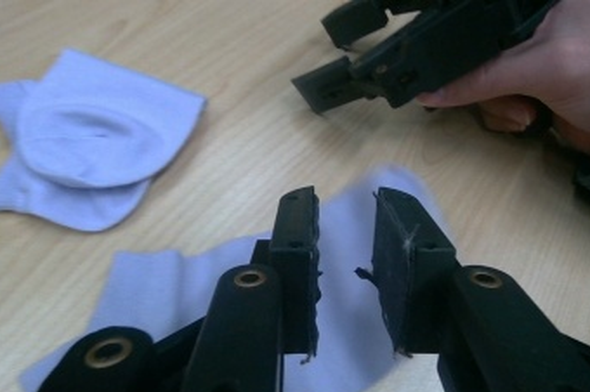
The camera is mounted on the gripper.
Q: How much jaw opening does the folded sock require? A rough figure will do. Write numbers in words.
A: nine centimetres
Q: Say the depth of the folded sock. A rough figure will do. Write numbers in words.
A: nineteen centimetres
